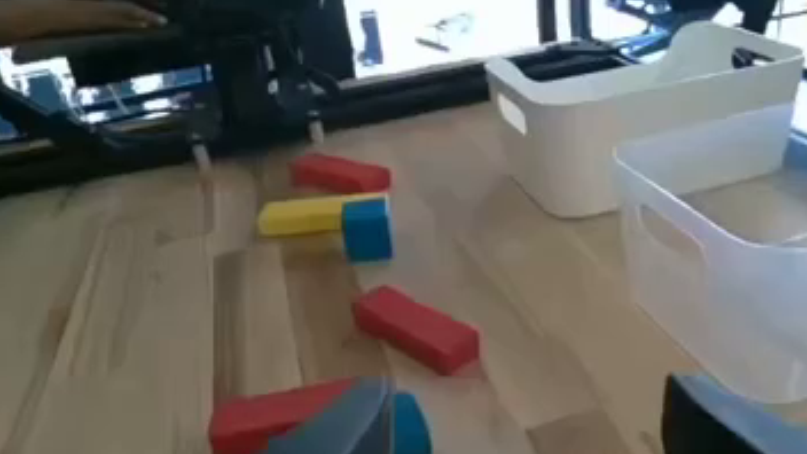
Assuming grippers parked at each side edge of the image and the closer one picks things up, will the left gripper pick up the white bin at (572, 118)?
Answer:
No.
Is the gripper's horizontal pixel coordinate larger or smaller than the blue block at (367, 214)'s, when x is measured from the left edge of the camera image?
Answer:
Larger.
